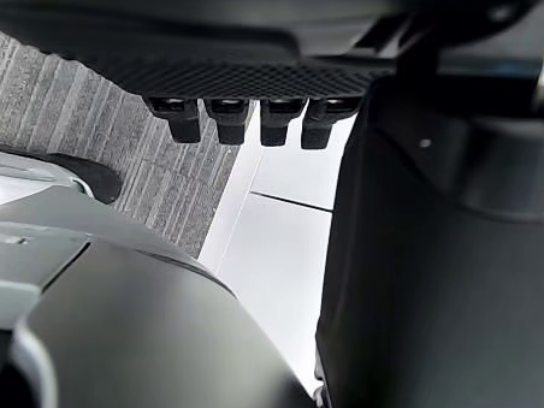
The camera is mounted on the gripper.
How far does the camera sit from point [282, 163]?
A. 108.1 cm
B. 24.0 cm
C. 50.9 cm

C

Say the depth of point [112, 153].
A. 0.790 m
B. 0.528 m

B

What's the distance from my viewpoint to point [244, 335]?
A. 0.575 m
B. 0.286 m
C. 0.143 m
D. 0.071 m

D

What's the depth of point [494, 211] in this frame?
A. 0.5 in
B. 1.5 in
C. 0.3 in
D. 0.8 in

B

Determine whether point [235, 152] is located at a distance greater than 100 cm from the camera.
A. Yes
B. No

B

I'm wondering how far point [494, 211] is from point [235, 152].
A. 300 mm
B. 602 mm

B

